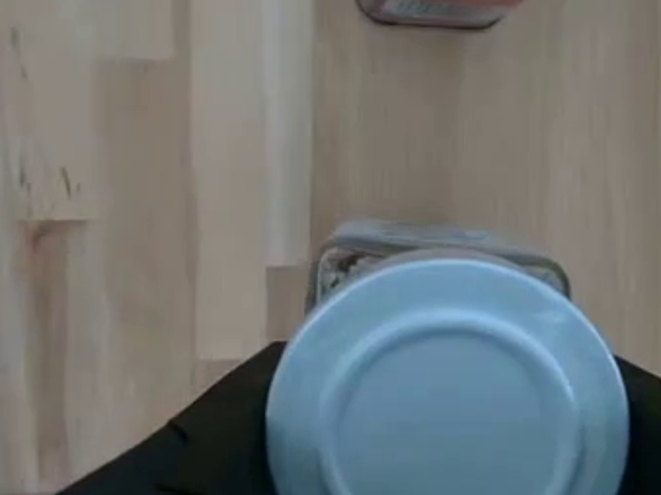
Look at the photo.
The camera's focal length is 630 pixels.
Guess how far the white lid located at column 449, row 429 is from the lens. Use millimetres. Maybe 76 millimetres.
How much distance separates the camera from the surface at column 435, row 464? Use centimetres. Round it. I'd estimate 8 centimetres.
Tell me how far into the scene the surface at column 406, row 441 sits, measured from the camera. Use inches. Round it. Close to 3 inches.
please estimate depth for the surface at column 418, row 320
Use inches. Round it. 3 inches from the camera.
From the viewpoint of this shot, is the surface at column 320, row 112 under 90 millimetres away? no
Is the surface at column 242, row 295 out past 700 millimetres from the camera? no
